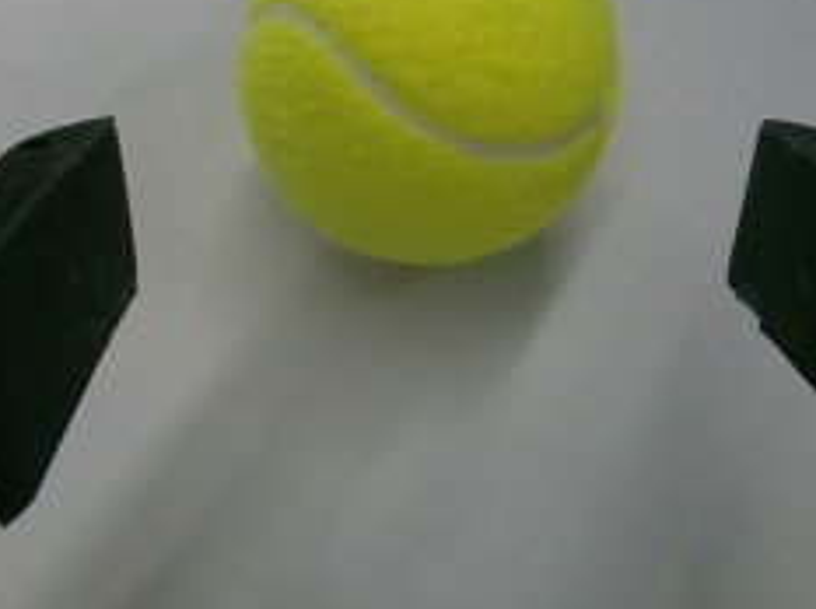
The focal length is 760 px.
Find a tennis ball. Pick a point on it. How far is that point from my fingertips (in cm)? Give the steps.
Where the fingertips would meet: pixel (418, 194), depth ≈ 10.8 cm
Tennis ball: pixel (429, 47), depth ≈ 10.5 cm
Ahead = object depth − fingertip depth = 10.5 − 10.8 = -0.3 cm
Right of the fingertips ≈ 0.1 cm
Down from the fingertips ≈ -2.0 cm
Straight-line distance = √(ahead² + right² + down²) = √((-0.3)² + 0.1² + (-2.0)²) = 2.0 cm
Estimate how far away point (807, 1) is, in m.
0.207
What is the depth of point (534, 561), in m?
0.129
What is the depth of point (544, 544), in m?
0.131
